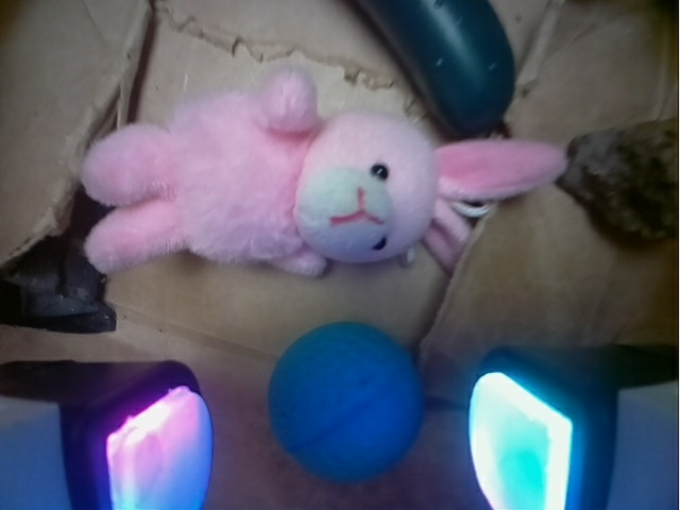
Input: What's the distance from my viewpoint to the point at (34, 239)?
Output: It's about 82 millimetres away.
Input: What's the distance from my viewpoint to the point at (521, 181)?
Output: It's about 80 millimetres away.
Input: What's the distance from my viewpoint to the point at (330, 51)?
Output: It's about 97 millimetres away.
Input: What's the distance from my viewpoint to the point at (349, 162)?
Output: It's about 69 millimetres away.
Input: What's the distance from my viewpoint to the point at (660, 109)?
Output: It's about 91 millimetres away.
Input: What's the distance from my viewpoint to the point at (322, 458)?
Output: It's about 79 millimetres away.
